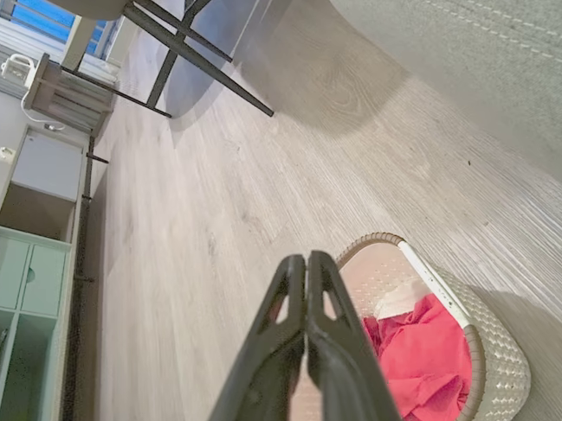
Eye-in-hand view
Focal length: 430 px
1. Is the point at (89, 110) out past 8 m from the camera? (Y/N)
N
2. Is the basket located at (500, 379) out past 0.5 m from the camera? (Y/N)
N
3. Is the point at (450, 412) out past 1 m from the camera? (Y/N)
N
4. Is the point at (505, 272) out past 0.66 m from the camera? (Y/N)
N
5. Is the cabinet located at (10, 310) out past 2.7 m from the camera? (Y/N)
N
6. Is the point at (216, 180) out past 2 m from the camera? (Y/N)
N
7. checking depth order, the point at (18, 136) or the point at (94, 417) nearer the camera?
the point at (94, 417)
